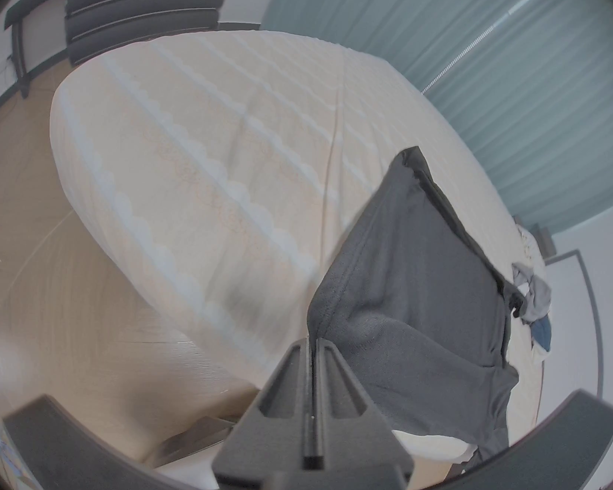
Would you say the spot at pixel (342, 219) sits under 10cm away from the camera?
nope
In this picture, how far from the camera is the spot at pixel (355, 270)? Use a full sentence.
The spot at pixel (355, 270) has a depth from the camera of 15.5cm.
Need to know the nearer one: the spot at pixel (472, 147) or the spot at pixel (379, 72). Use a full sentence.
For the spot at pixel (472, 147) versus the spot at pixel (379, 72), closer to the camera is the spot at pixel (379, 72).
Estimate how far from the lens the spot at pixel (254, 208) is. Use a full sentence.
From the viewpoint of this photo, the spot at pixel (254, 208) is 15.2cm away.
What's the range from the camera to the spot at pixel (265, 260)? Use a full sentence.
The camera sees the spot at pixel (265, 260) at a depth of 14.2cm.
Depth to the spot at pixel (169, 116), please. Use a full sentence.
Along the camera's viewing axis, the spot at pixel (169, 116) is 14.2cm out.
